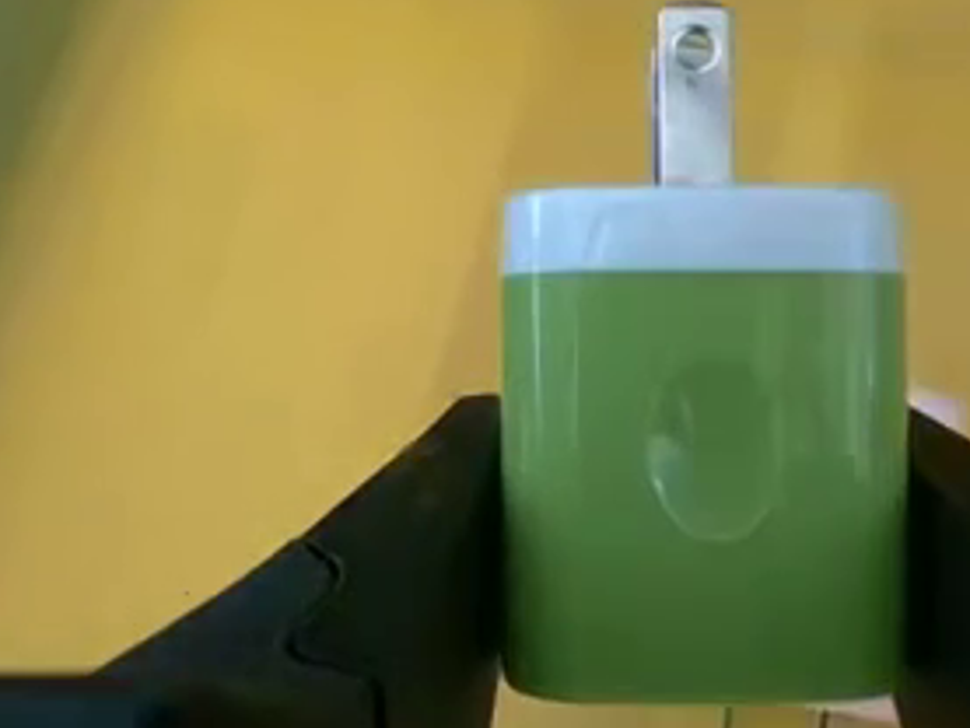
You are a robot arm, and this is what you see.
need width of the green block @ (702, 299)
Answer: 1.1 in
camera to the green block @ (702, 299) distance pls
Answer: 3.0 in
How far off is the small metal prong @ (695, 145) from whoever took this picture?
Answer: 3.6 in
